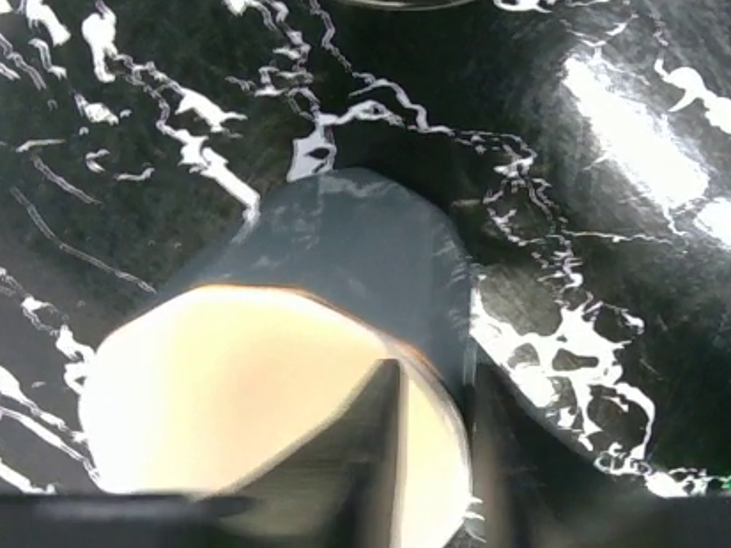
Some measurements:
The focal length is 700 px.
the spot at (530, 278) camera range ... 10 in
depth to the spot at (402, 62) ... 9 in
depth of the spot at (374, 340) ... 5 in
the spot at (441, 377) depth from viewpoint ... 5 in
